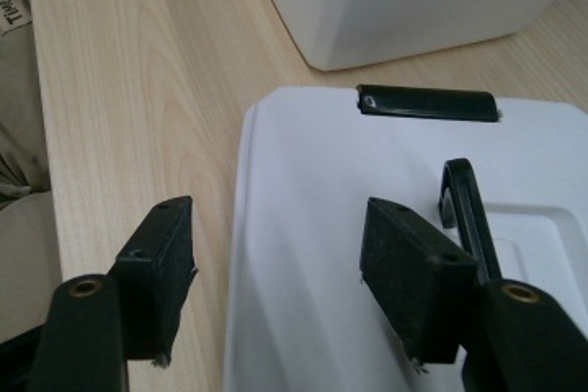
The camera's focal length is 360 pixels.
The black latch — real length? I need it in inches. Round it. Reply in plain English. Based on the photo, the length of the black latch is estimated at 3 inches.
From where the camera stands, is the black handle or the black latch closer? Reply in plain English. In the comparison between the black handle and the black latch, the closer to the camera is the black handle.
